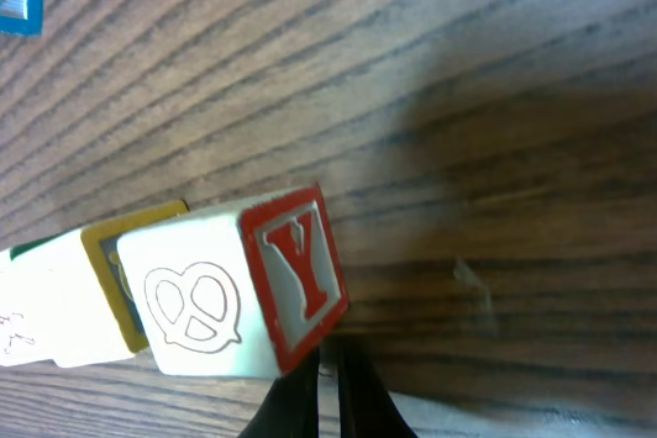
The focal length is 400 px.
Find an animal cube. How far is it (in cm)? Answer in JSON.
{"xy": [234, 273], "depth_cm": 6.5}
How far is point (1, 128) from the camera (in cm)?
13.4
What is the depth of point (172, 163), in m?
0.106
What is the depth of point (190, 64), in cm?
9.6
